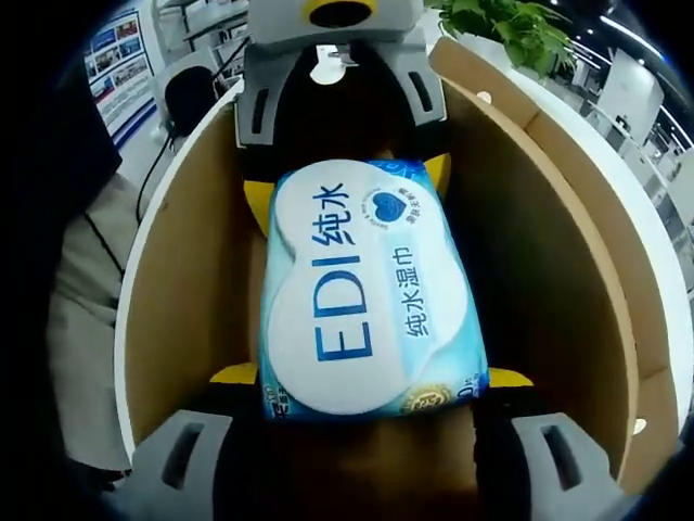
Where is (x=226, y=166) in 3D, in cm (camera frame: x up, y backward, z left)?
(6.5, -12.1, 9.2)

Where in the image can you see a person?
(76, 271)

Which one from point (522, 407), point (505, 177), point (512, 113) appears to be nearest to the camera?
point (522, 407)

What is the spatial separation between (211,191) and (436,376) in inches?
5.66

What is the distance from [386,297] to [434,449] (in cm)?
10.1

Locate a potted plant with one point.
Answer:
[521,27]

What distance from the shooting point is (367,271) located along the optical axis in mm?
80

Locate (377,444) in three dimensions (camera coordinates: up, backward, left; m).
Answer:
(-0.099, -0.098, -0.007)

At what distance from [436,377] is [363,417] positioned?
0.092 ft

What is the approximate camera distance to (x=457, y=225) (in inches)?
5.23

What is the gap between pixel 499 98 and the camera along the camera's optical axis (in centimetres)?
15.2

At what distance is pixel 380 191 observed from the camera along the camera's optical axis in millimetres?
96

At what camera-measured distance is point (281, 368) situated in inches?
2.62

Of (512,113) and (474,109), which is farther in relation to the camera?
(512,113)

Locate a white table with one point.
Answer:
[656,250]

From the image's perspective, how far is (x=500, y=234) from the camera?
9.6cm

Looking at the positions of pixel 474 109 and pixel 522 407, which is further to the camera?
pixel 474 109

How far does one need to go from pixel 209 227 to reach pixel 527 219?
15.5 cm

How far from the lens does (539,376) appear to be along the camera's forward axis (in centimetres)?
7.0

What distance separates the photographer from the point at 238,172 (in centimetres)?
13.7

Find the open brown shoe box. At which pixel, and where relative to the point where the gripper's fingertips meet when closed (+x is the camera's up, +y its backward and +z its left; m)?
(542, 250), offset (0.061, 0.057, -0.059)
